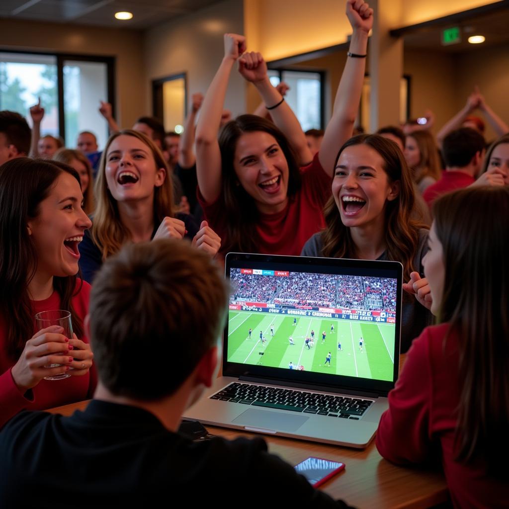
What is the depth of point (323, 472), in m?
1.237
